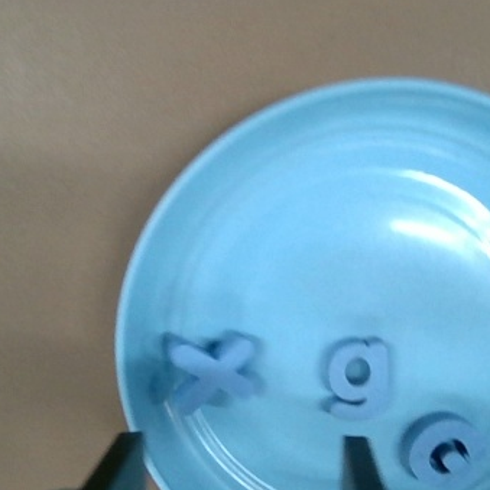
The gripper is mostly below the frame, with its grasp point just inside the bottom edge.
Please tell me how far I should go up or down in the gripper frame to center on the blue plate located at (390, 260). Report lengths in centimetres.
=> 5.9 up
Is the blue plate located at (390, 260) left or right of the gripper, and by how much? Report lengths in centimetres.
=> 5.5 to the right
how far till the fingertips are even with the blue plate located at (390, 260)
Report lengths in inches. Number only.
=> 2.5
